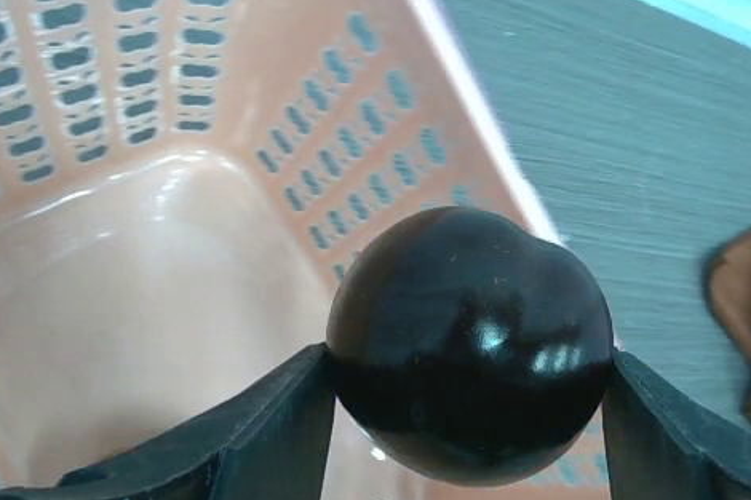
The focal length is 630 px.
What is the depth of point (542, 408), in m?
0.119
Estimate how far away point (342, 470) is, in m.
0.318
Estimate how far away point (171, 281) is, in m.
0.294
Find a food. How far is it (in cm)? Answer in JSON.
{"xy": [468, 336], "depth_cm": 11.5}
